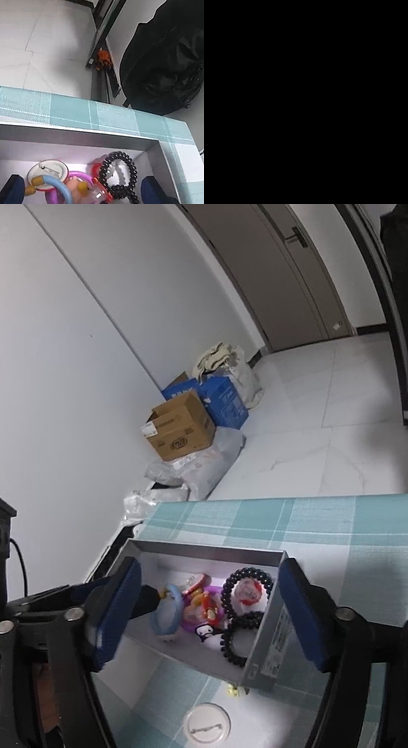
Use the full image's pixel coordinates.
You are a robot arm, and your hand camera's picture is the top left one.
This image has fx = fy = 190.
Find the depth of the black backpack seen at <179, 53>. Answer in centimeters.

42.1cm

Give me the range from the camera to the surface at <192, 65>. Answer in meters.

0.422m

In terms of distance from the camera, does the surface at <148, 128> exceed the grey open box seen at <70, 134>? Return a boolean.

true

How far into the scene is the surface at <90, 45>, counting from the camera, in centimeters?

138.4cm

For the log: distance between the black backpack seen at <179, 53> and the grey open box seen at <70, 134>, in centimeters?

37.3cm

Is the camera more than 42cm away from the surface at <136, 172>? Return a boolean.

false

